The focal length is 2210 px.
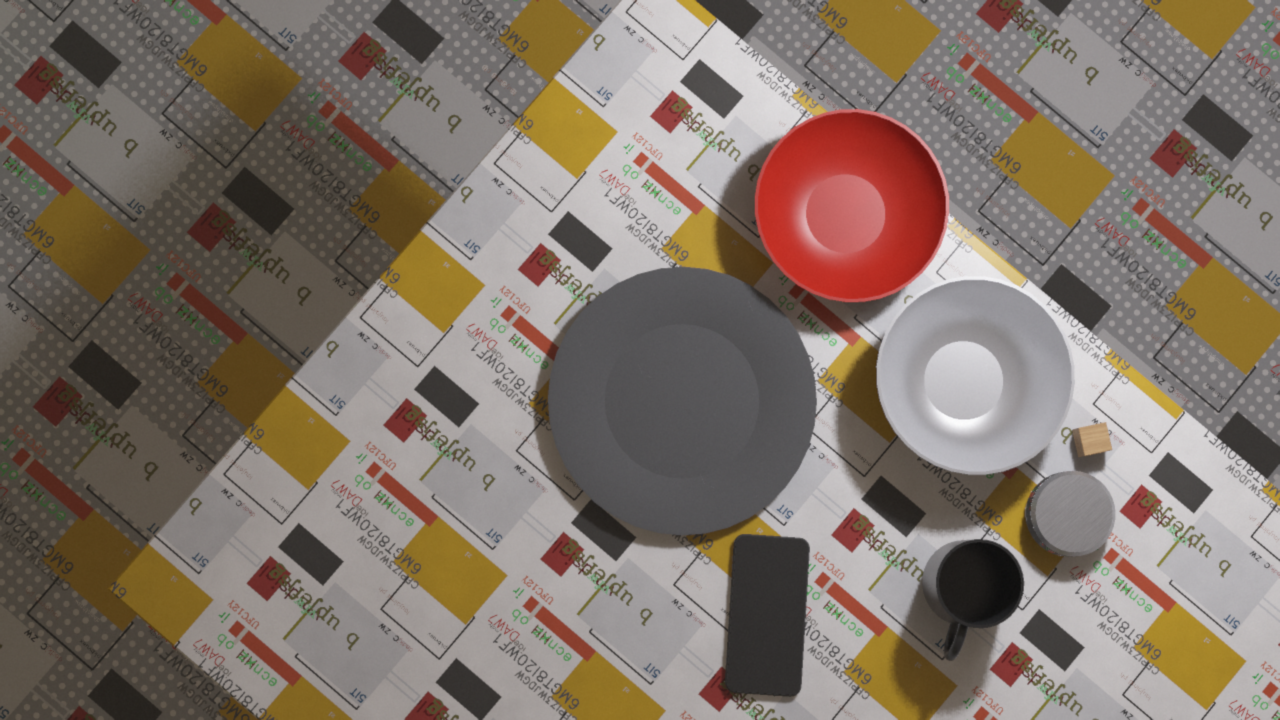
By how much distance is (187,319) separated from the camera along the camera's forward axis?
2925mm

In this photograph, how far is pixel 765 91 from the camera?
7.412 feet

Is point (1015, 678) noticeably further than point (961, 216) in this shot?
No

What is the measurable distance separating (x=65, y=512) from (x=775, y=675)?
3.733 feet

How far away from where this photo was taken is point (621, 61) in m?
2.258

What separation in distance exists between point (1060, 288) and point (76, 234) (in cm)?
131.5

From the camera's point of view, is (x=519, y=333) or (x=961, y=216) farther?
(x=961, y=216)

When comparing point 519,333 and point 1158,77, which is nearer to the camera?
point 519,333

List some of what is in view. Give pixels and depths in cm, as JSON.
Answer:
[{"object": "mug", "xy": [972, 587], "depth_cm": 221.4}, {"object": "bowl", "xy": [975, 375], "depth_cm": 223.4}]

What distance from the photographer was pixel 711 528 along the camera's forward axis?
219.9cm

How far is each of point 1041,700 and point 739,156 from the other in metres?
0.627

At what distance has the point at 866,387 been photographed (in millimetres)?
2234

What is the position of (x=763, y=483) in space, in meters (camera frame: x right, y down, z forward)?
(0.124, 0.124, 2.208)

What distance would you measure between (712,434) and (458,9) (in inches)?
38.74

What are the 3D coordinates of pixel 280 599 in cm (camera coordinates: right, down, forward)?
(-35.8, 23.8, 219.7)

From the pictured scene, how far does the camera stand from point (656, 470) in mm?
2216

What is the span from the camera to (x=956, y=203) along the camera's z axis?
9.742 feet

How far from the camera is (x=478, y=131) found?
296.0 centimetres
